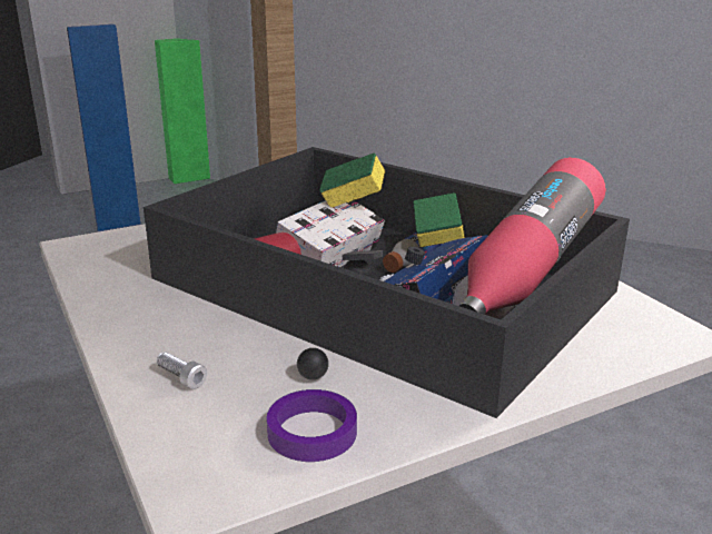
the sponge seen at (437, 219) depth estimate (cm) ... 117.8
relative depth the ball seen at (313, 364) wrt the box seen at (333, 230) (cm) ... -28.9
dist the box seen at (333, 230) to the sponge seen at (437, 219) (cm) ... 16.7
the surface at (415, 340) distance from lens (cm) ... 91.2
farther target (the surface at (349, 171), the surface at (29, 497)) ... surface at (29, 497)
